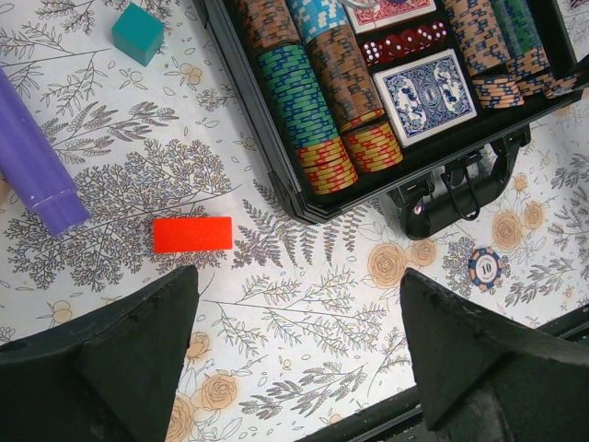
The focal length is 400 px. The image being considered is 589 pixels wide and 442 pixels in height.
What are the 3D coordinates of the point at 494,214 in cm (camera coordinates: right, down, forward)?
(20.3, -0.7, 39.5)

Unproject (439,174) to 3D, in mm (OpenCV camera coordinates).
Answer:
(136, -44, 369)

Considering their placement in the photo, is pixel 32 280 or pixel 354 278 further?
pixel 354 278

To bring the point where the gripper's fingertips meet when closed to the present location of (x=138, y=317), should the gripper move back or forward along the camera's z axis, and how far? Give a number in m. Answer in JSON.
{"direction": "back", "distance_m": 0.054}

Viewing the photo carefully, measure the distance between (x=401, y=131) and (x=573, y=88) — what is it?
157 millimetres

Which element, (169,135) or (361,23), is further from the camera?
(361,23)

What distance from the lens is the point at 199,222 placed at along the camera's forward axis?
28.3cm

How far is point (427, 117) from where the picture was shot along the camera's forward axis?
34.0 cm

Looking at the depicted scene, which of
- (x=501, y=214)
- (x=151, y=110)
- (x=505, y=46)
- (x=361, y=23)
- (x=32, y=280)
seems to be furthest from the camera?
(x=501, y=214)

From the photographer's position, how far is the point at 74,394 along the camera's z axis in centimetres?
7.0

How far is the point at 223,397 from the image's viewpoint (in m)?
0.30

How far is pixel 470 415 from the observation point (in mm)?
84

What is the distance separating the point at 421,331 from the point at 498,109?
0.32 m

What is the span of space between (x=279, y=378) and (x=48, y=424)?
0.879 ft

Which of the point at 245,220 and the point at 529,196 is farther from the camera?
the point at 529,196

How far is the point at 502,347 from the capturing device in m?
0.07

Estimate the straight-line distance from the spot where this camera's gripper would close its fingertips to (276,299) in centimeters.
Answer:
17.3

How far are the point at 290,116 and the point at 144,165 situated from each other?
0.366 ft

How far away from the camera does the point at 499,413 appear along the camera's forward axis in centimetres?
7.1

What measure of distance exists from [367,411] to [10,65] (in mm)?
374

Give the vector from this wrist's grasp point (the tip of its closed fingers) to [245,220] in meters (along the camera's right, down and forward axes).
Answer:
(-0.039, -0.021, 0.162)

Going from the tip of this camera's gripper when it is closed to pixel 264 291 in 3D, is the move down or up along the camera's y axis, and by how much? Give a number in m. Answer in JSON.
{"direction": "down", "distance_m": 0.035}

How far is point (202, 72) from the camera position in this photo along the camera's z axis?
306 mm

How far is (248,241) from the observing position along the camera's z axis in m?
0.31

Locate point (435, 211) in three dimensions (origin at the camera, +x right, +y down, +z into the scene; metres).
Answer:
(0.124, -0.008, 0.345)

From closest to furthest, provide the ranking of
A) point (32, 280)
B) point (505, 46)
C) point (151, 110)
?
point (32, 280) → point (151, 110) → point (505, 46)

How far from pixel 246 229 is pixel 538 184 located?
0.32 meters
